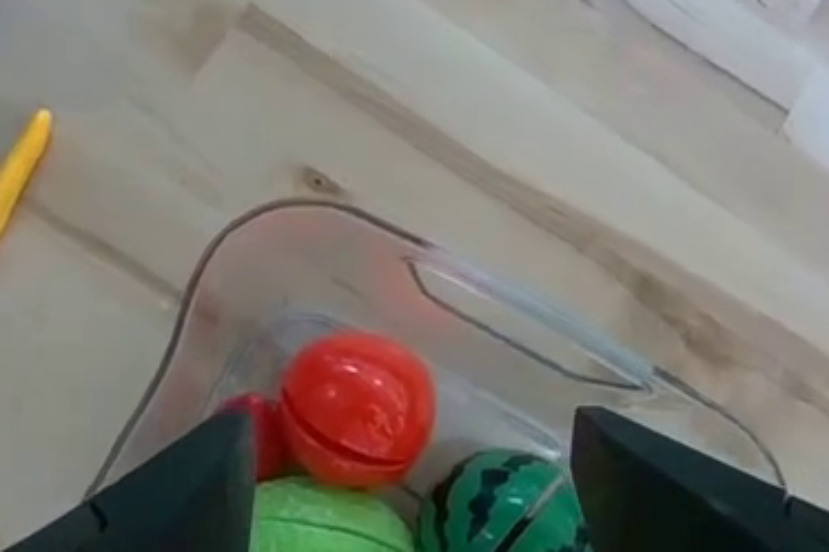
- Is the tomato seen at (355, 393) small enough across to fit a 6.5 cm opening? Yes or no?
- Yes.
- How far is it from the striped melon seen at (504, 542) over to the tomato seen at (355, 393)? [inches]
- Estimated: 2.6 in.
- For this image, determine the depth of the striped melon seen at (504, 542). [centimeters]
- The depth is 22.5 cm.
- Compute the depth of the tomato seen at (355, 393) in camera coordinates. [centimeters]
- Its depth is about 23.7 cm.
